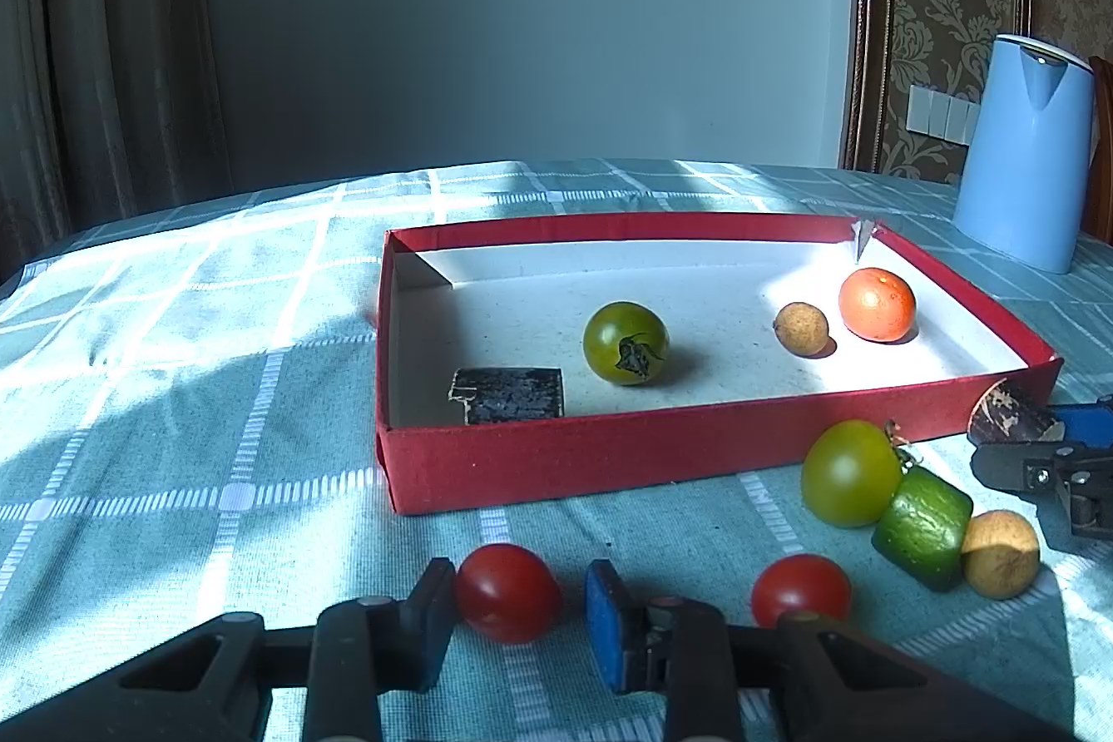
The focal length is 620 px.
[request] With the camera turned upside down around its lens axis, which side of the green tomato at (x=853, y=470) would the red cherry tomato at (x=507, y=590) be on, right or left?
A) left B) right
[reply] B)
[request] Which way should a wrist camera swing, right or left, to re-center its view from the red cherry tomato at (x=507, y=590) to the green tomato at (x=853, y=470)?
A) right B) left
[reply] A)
